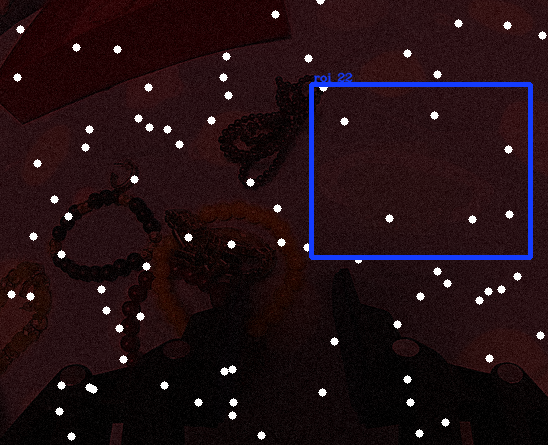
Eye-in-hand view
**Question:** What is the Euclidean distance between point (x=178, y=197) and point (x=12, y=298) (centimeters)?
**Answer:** 12.9 centimetres.

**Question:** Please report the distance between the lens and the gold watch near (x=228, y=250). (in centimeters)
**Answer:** 13.2 centimetres.

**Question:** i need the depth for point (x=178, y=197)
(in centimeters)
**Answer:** 16.3 centimetres.

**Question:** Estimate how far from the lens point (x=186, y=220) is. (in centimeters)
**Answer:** 13.9 centimetres.

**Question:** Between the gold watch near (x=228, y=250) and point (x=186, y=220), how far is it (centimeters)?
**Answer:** 2.3 centimetres.

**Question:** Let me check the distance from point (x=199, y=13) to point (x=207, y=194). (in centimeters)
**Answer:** 10.9 centimetres.

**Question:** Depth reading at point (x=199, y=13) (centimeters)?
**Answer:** 17.4 centimetres.

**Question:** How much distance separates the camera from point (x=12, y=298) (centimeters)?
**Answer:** 16.6 centimetres.

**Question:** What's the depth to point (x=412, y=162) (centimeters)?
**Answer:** 14.0 centimetres.

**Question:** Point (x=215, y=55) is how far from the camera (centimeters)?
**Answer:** 20.3 centimetres.

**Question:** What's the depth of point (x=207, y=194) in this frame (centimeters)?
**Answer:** 15.9 centimetres.

